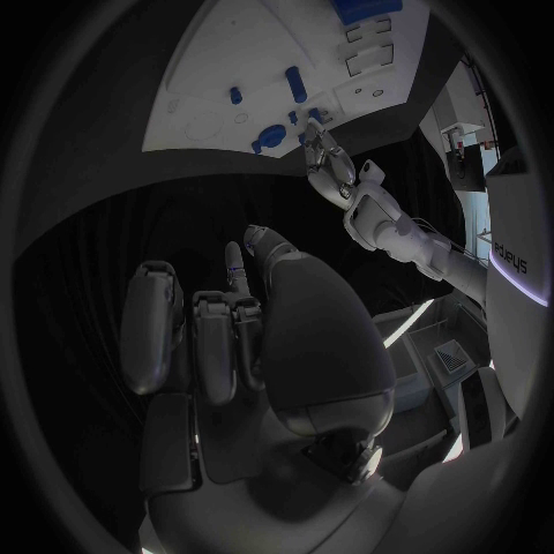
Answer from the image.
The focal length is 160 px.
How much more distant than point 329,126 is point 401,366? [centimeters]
By about 140.8 cm.
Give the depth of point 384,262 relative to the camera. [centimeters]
Maybe 91.9 cm.
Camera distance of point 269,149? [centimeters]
Approximately 35.6 cm.
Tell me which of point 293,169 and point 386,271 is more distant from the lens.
Point 386,271 is deeper.
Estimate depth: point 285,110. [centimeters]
21.7 cm or so.
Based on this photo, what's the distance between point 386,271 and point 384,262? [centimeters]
Roughly 6.6 cm in a straight line.
